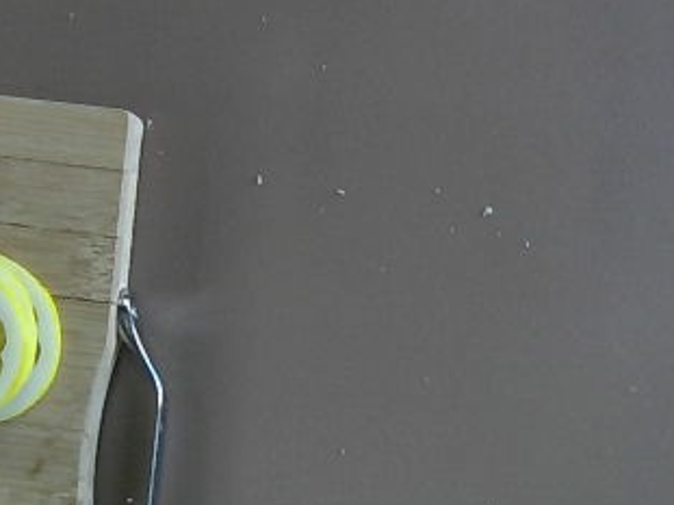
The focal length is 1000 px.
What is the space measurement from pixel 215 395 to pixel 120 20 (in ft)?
0.446

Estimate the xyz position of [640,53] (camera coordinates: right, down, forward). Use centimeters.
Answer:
(10.5, -6.9, 35.3)

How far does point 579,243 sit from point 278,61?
0.404 ft

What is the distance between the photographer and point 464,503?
352 mm

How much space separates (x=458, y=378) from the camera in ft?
1.157

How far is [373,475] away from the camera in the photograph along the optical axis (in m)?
0.353

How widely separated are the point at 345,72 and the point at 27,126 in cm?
11.0

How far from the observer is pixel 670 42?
1.156 feet

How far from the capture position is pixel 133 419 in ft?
1.166

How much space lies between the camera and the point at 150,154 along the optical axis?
0.359m

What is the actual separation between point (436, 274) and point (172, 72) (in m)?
0.117

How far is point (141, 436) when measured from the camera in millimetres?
355

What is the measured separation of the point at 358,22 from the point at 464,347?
119mm

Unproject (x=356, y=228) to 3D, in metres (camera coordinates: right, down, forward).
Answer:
(0.007, -0.008, 0.355)

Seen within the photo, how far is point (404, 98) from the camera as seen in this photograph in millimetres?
356

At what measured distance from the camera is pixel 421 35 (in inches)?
14.01

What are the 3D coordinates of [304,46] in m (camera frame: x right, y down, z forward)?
(-0.011, -0.071, 0.357)

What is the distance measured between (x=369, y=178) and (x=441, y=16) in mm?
61
